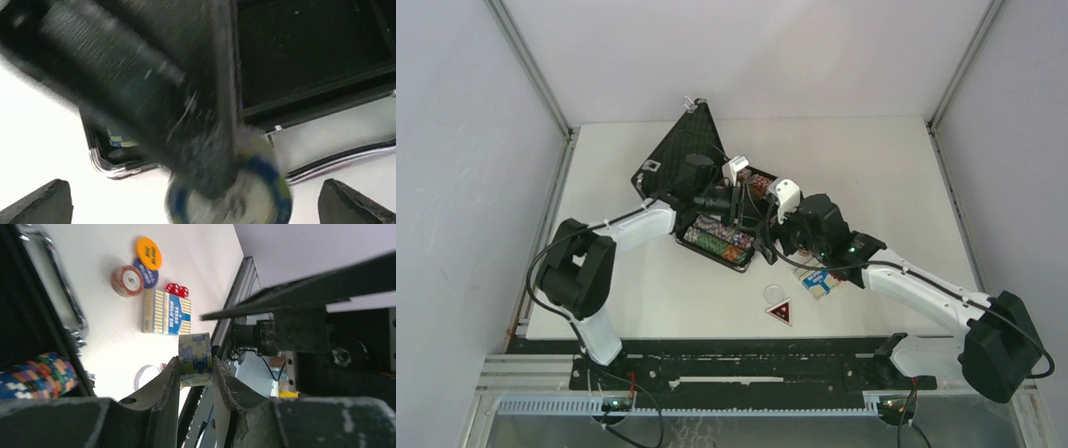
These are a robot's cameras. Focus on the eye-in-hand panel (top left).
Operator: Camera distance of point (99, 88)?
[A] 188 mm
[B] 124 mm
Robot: B
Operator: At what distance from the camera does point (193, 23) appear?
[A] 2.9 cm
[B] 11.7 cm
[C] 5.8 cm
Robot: B
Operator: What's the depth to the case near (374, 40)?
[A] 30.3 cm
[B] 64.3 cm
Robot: A
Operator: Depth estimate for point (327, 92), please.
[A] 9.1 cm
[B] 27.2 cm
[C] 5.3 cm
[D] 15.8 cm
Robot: B
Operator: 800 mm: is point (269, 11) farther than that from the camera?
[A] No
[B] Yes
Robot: A
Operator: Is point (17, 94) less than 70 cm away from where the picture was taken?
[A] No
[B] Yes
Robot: B
